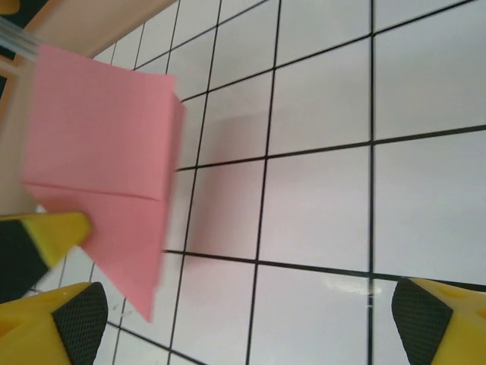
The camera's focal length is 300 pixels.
Is the target, the pink paper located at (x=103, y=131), left or right of where the fingers are?
[1] left [2] right
-> 1
What vertical correction in the tool frame aligns the tool tip with the pink paper?
-> up by 12 millimeters
Tell me the along-axis distance from the gripper's tips to the pink paper.
[1] 141 millimeters [2] 393 millimeters [3] 236 millimeters [4] 85 millimeters
-> 1
